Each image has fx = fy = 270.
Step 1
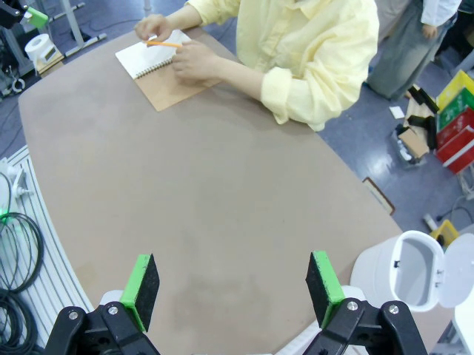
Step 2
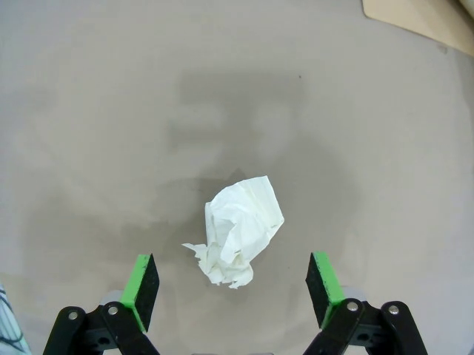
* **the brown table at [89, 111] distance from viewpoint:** 6.2 inches
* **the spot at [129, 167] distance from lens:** 6.5 inches
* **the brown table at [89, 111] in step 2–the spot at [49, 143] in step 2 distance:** 1.6 inches
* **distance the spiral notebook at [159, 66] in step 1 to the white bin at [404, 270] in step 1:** 29.4 inches
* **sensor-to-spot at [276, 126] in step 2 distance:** 6.5 inches
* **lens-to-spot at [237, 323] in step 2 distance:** 7.5 inches
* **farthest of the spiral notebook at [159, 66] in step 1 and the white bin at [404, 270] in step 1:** The spiral notebook
